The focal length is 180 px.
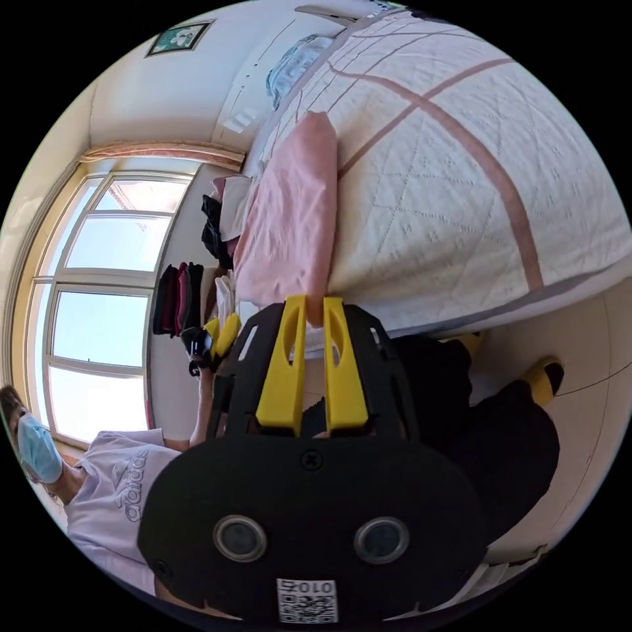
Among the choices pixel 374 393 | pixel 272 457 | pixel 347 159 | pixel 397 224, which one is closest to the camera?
pixel 272 457

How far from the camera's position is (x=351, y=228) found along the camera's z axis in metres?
0.136

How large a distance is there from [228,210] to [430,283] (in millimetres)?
594

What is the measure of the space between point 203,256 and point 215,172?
1037 millimetres

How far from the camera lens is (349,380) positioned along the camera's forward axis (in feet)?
0.236

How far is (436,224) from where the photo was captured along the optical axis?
0.087 m

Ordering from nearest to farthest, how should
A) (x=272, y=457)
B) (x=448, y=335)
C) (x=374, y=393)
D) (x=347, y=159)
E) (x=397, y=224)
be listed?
(x=272, y=457) < (x=374, y=393) < (x=397, y=224) < (x=347, y=159) < (x=448, y=335)

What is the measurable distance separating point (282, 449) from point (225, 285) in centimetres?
61.4

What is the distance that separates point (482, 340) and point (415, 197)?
1.853ft

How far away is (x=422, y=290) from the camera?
125 mm

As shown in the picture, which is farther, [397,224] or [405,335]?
[405,335]

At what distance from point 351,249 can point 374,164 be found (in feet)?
0.240

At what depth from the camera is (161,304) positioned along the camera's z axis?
67.9 cm

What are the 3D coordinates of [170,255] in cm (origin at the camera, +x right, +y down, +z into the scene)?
(-114.3, -53.0, 111.9)

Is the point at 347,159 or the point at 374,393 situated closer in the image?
the point at 374,393

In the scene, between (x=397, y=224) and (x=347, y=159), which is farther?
(x=347, y=159)

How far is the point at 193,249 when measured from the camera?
1.205 metres

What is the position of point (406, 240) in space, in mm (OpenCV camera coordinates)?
(60, -55, 108)

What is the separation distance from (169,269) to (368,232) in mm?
975

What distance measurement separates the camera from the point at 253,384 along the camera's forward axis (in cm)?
6.9

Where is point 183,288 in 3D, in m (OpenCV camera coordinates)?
(-0.627, -0.161, 0.726)

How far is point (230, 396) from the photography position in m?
0.068

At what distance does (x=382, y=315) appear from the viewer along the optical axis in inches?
6.70
